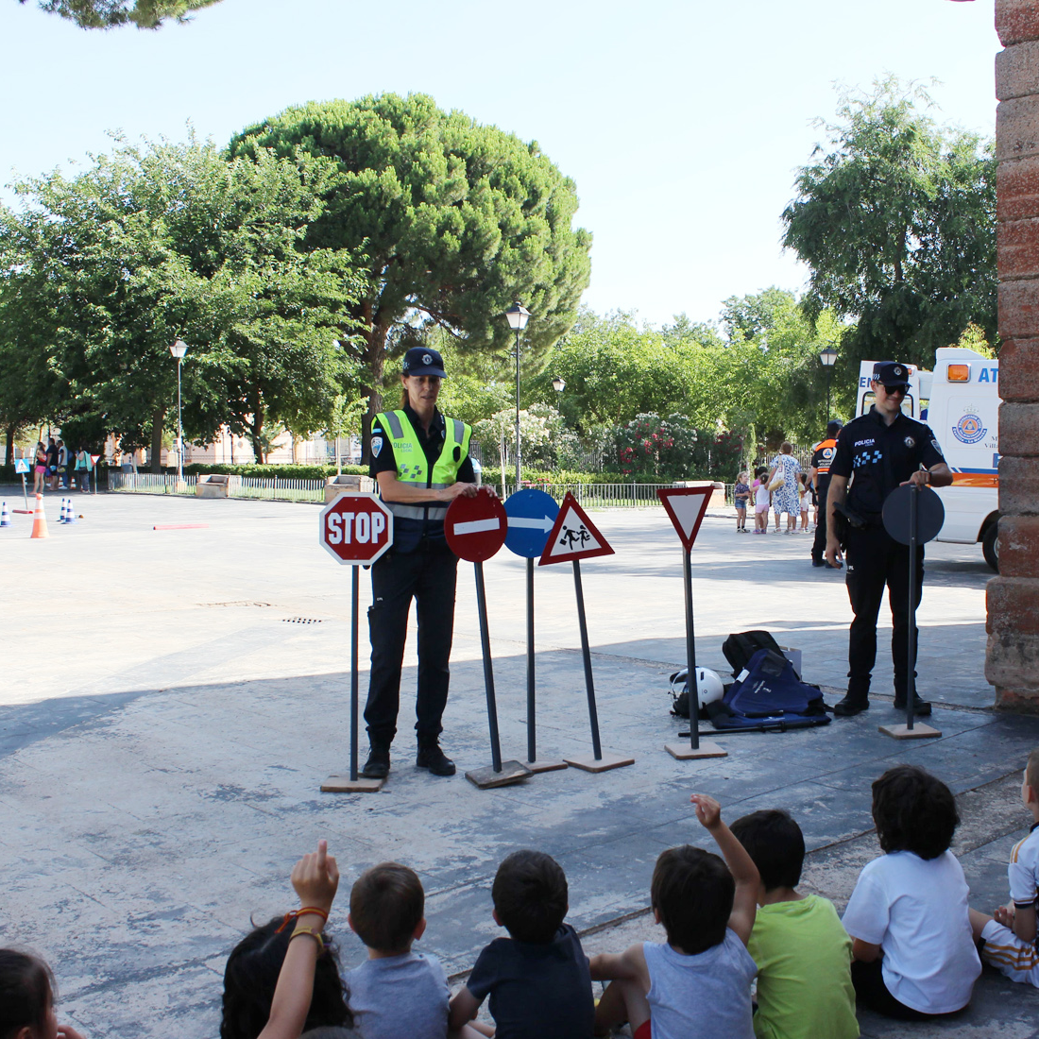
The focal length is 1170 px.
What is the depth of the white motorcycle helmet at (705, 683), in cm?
684.4
